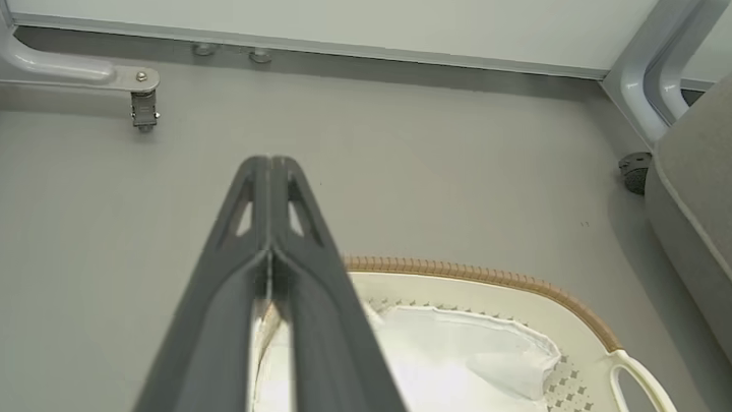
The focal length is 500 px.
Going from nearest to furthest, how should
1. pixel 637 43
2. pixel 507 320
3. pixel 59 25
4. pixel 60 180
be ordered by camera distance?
pixel 507 320 < pixel 60 180 < pixel 59 25 < pixel 637 43

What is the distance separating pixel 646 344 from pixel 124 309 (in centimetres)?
57.8

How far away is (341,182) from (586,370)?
13.21 inches

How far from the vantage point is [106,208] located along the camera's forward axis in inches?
21.53

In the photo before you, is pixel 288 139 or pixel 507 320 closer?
pixel 507 320

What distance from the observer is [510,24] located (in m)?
0.757

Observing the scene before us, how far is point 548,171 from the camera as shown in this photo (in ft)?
2.596

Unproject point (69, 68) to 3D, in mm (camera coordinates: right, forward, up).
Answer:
(-363, 546, 168)

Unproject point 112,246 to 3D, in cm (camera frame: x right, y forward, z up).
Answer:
(-28.0, 52.3, -4.9)

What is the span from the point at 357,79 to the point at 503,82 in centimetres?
26.3

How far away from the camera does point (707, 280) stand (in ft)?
2.034

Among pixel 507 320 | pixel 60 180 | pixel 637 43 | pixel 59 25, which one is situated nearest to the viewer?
pixel 507 320

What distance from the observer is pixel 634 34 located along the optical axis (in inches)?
31.82

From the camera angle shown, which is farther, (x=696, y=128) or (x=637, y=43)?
(x=637, y=43)

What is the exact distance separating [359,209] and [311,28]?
0.891ft

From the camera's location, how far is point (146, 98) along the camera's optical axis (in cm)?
59.4

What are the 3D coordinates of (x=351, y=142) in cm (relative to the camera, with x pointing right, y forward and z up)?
(-1.9, 72.1, 9.1)

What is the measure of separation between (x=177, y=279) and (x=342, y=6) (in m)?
0.428

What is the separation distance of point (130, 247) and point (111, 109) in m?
0.230

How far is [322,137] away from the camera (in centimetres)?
71.3

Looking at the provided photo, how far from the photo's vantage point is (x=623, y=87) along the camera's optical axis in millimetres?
843

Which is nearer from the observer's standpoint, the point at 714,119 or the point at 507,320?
the point at 507,320

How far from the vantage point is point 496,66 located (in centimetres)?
81.6
